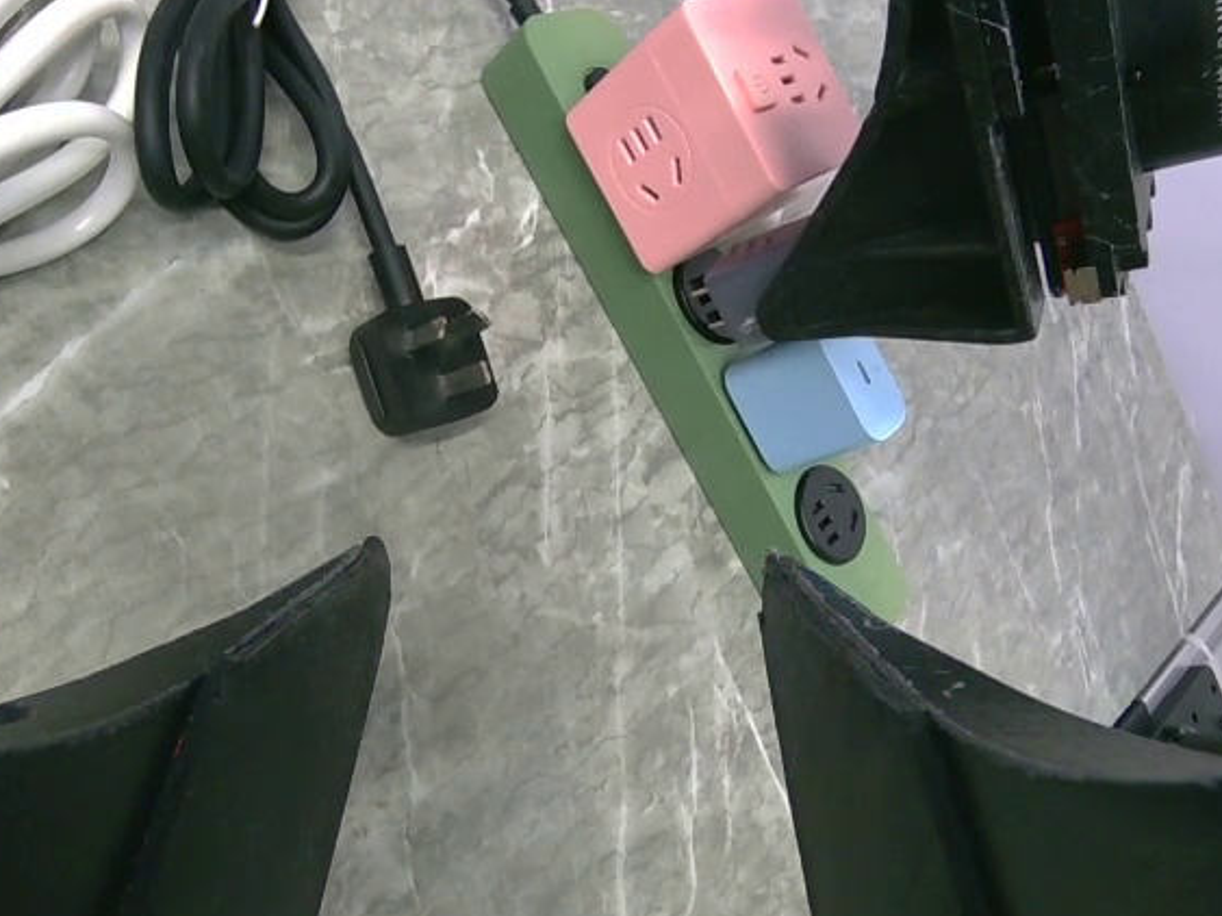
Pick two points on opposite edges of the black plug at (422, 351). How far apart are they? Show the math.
Real size ≈ 4.8 cm
Endpoints: (397, 263), (443, 424)
Size in the image = sqrt((443 - 397)^2 + (424 - 263)^2) = 167 px
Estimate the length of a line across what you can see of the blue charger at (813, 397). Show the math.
Real size ≈ 5.0 cm
Endpoints: (742, 422), (890, 371)
Size in the image = sqrt((890 - 742)^2 + (422 - 371)^2) = 157 px
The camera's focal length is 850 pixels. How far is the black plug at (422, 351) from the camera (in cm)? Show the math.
Distance from the camera = focal length * real size / size in the image = 850 * 4.8 / 167 = 24.4 cm
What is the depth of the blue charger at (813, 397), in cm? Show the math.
Distance from the camera = focal length * real size / size in the image = 850 * 5.0 / 157 = 27.1 cm
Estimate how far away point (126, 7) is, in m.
0.19
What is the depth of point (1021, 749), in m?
0.07
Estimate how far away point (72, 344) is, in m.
0.20
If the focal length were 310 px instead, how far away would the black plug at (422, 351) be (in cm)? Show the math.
Distance from the camera = focal length * real size / size in the image = 310 * 4.8 / 167 = 8.9 cm
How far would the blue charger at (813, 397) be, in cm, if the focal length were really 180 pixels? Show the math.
Distance from the camera = focal length * real size / size in the image = 180 * 5.0 / 157 = 5.7 cm
